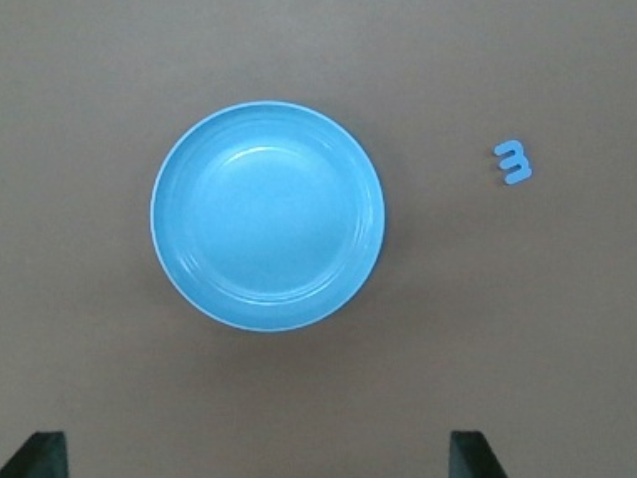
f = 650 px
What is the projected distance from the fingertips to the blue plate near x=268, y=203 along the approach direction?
About 15.9 in.

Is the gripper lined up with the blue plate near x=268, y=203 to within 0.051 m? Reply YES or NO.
YES

